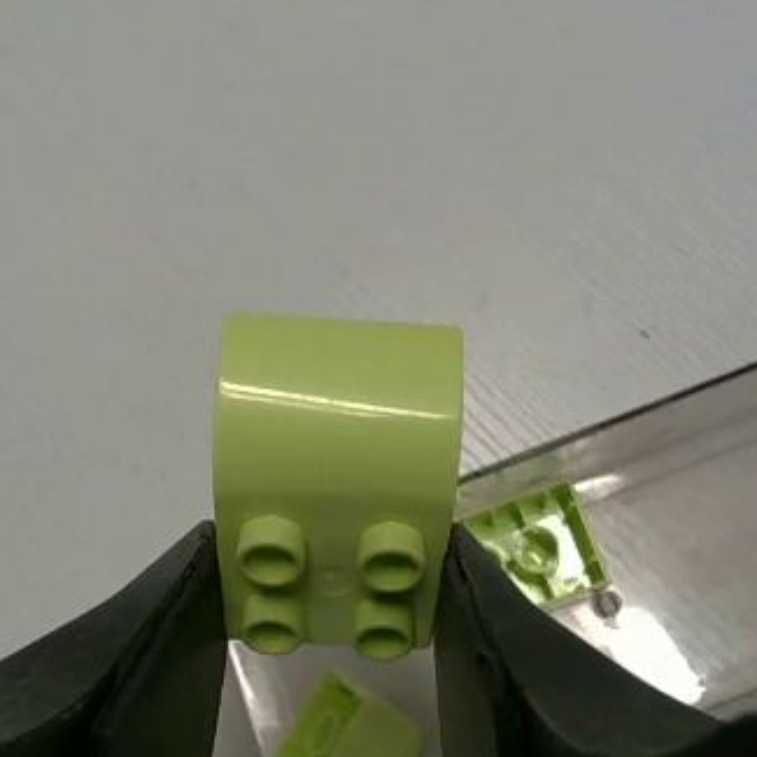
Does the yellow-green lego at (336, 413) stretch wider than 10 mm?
Yes
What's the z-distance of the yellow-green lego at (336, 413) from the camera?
114 mm
